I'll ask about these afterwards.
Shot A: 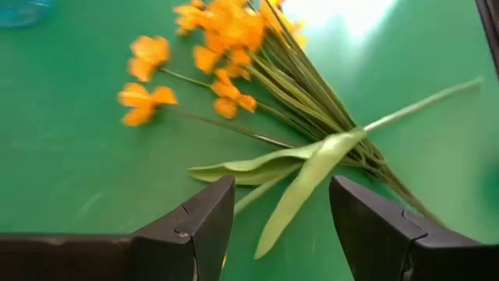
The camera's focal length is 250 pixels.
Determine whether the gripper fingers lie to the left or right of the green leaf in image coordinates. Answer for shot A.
Left
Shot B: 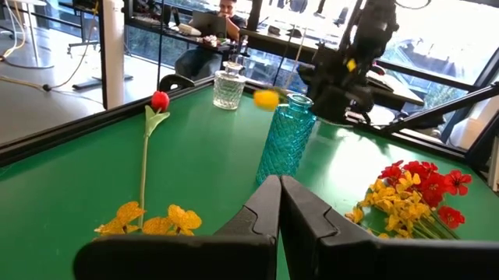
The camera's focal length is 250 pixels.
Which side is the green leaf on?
Left
